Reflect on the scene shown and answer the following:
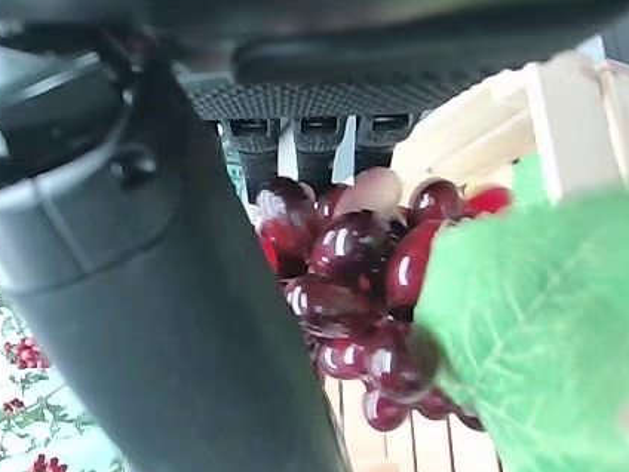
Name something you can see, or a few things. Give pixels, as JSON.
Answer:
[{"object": "green leaf", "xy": [548, 345]}, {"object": "grapes", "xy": [361, 282]}]

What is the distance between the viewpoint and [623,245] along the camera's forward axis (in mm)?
115

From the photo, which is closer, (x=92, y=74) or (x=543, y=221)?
(x=92, y=74)

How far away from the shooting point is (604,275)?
0.117 metres

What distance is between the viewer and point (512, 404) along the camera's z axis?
0.128 meters

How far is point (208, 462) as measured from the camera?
0.208 feet

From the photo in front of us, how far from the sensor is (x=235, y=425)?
0.063 metres

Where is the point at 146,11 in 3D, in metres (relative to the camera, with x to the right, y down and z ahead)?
(-0.017, -0.023, 0.045)

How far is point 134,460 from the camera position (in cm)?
6.2

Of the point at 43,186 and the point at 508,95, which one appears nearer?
the point at 43,186

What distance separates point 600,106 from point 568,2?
0.323 m

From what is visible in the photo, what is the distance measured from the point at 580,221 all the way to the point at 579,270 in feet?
0.039

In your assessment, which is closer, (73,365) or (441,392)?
(73,365)

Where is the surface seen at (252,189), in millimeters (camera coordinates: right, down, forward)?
(-22, -17, 158)

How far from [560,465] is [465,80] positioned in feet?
0.381

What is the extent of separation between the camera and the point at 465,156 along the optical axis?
0.438 meters

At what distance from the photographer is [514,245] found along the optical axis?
0.122 metres

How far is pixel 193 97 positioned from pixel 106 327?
0.126 feet
